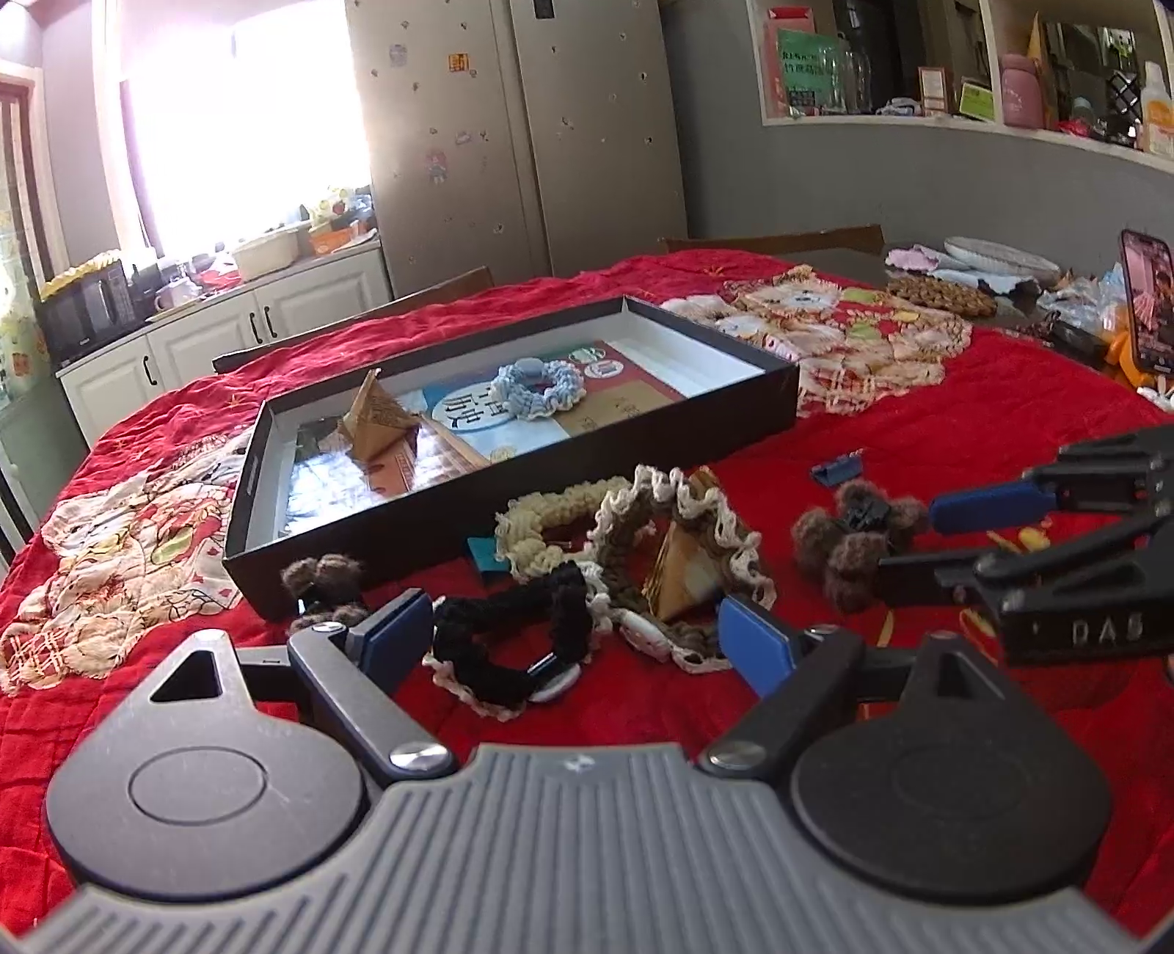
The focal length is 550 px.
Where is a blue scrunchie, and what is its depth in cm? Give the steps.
Location: (515, 379)
Edge pixels: (491, 389), (584, 389)
Apparent span = 584 - 491 = 93 px
Actual span ~ 6.2 cm
Depth = focal length * actual span / apparent span = 550 * 6.2 / 93 = 36.7 cm
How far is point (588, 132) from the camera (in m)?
1.354
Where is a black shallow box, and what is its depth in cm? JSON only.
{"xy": [413, 531], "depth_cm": 23.8}
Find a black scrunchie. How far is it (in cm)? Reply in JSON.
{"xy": [560, 591], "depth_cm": 18.8}
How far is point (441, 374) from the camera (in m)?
0.425
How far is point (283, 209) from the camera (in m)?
1.780
